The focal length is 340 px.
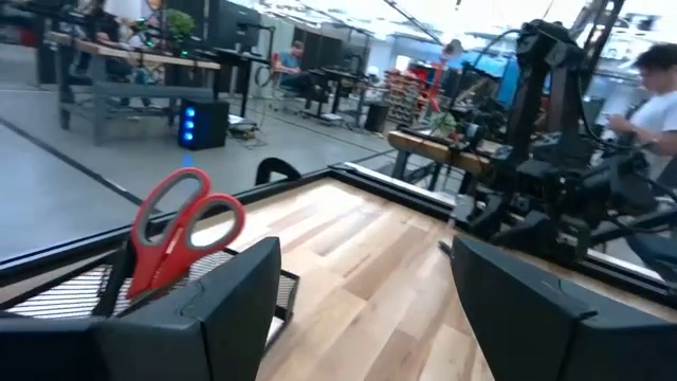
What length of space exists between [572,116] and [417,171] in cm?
162.6

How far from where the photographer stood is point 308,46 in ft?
16.435

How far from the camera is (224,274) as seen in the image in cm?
7.6

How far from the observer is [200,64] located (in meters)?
3.516

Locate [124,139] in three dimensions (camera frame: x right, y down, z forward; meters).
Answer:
(-2.184, -0.547, 3.431)

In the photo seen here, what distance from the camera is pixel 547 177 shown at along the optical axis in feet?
1.944

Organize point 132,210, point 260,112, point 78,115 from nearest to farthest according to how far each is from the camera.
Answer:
point 132,210 → point 78,115 → point 260,112

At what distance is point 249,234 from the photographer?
0.519 meters

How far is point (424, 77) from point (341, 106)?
1.530 metres

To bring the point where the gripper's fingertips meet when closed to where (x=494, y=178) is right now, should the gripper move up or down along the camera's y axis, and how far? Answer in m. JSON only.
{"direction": "up", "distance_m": 0.049}

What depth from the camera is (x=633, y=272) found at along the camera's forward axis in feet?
2.132

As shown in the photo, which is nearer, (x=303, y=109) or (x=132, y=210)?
(x=132, y=210)

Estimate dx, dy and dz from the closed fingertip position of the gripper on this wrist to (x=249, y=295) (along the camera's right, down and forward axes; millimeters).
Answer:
(-31, 4, -33)

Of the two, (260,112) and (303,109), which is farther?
(303,109)

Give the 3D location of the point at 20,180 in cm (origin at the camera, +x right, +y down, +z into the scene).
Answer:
(-210.6, -8.5, 223.2)

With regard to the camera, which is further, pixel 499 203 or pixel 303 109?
pixel 303 109

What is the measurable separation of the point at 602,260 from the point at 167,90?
384.7cm

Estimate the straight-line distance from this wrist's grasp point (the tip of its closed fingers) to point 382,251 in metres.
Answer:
0.463

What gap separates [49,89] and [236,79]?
2177mm

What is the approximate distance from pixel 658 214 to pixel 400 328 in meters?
0.413

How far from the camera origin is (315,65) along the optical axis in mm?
5168

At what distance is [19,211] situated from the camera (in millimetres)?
1926

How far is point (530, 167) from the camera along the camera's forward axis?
621mm

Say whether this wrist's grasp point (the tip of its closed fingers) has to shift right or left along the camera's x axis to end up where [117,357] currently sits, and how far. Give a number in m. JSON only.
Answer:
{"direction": "left", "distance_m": 0.035}

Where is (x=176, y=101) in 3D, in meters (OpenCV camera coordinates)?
(-1.836, -1.030, 3.803)

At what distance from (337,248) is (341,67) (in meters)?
5.203

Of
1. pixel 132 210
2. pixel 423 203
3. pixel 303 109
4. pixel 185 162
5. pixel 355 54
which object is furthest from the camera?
pixel 303 109
